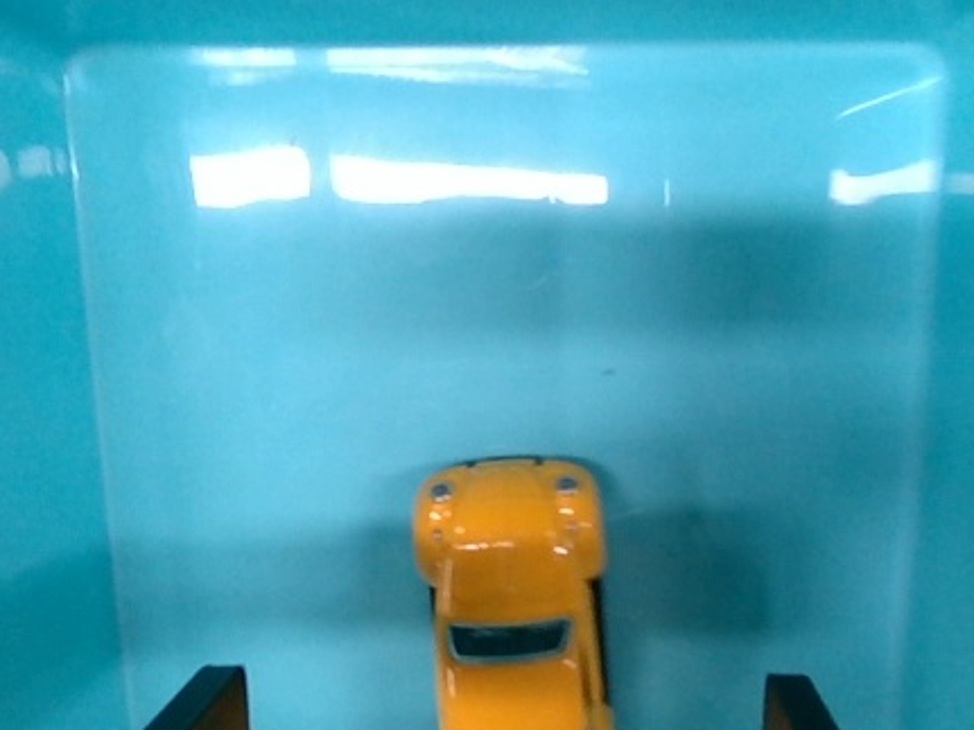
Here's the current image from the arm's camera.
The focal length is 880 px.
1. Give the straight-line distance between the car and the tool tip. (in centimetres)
4.6 cm
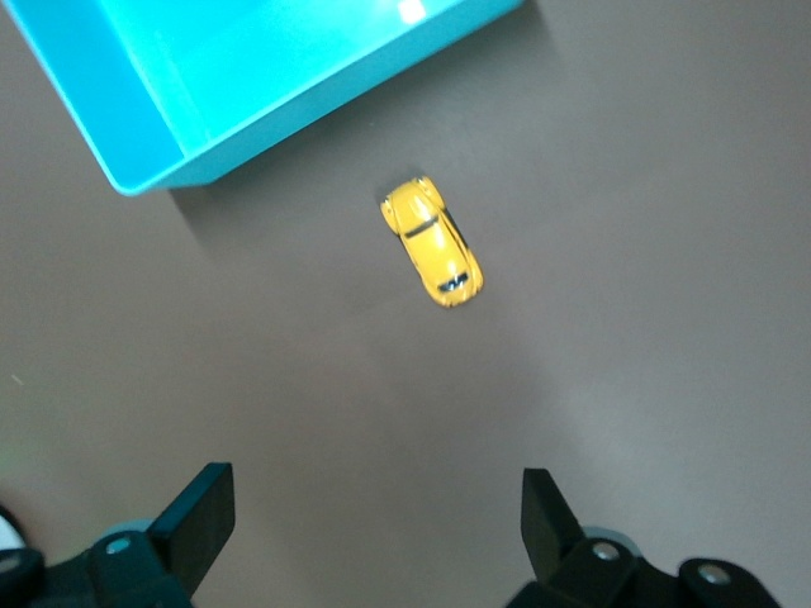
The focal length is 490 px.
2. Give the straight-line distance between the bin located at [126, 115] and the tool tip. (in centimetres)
35.2 cm
